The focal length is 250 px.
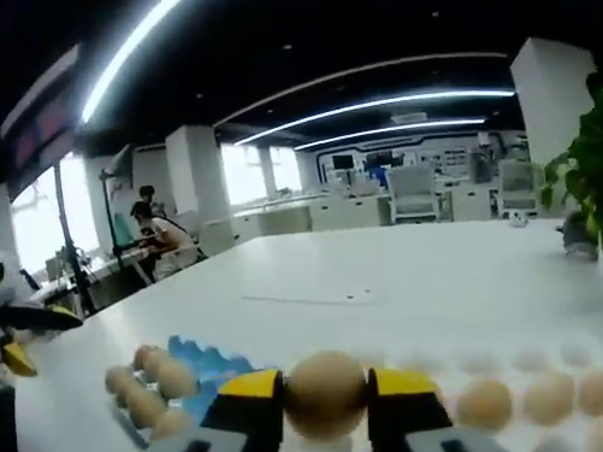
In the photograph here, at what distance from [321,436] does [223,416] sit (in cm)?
4.9

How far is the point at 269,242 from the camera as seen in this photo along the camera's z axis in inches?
40.38

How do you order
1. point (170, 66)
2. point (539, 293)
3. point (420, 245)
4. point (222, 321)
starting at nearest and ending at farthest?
point (539, 293)
point (222, 321)
point (420, 245)
point (170, 66)

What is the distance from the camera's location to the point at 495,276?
0.344 m

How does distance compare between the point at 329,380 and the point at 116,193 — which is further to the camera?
the point at 116,193

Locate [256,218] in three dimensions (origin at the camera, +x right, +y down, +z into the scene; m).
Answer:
(-0.583, -0.099, 3.277)

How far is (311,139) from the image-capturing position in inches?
234.11

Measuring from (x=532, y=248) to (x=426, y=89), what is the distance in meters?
4.583

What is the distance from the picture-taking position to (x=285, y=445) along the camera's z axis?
12.4 centimetres

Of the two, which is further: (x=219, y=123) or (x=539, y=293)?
(x=219, y=123)

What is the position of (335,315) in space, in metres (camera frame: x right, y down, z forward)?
(0.050, 0.134, 0.361)

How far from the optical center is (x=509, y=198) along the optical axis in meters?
1.799

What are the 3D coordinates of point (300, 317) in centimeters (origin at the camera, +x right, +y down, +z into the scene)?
(-0.3, 14.1, 37.4)

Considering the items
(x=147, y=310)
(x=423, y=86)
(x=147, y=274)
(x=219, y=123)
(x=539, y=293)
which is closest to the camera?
(x=539, y=293)

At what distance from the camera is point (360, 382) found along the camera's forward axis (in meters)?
0.091

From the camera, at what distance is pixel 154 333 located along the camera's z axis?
1.290 feet

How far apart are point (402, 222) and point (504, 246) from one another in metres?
1.987

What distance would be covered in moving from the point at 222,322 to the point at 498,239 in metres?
0.682

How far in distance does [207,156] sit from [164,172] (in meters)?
1.164

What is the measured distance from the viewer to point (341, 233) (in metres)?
0.942

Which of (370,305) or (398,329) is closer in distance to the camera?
(398,329)

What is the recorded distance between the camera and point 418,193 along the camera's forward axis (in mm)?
2246

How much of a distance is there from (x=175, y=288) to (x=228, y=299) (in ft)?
0.856
